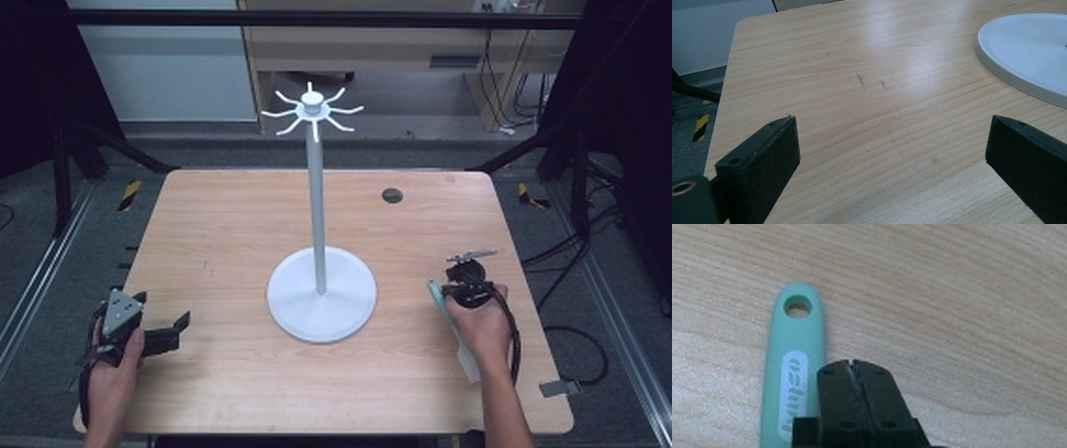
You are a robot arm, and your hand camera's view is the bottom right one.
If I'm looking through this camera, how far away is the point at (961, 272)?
approximately 135 mm
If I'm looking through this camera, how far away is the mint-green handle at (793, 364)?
approximately 108 mm
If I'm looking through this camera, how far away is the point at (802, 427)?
approximately 82 mm
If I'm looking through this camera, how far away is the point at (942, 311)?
approximately 129 mm
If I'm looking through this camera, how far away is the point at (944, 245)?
approximately 138 mm
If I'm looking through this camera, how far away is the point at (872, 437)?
approximately 74 mm
